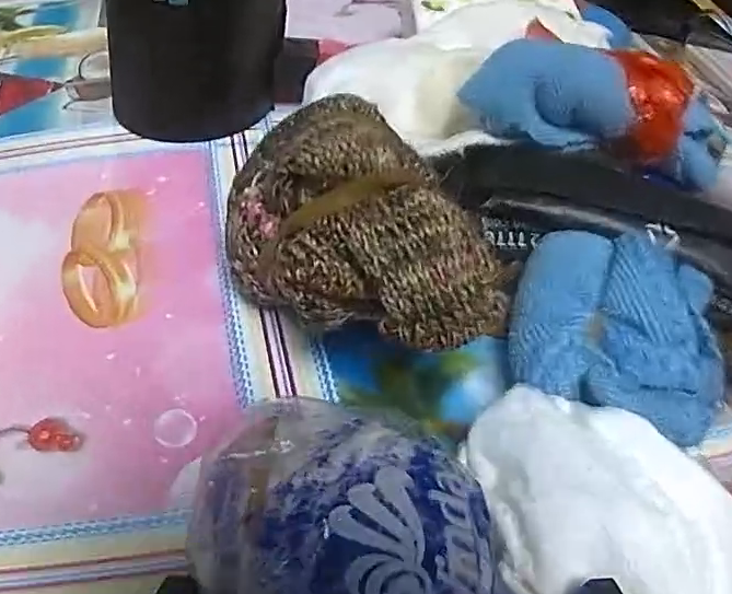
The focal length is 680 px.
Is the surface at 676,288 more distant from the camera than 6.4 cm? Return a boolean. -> true
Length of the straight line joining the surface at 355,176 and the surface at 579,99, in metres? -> 0.08 m
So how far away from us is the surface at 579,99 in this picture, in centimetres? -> 18 cm
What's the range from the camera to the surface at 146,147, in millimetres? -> 214 mm
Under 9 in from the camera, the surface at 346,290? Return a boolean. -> true
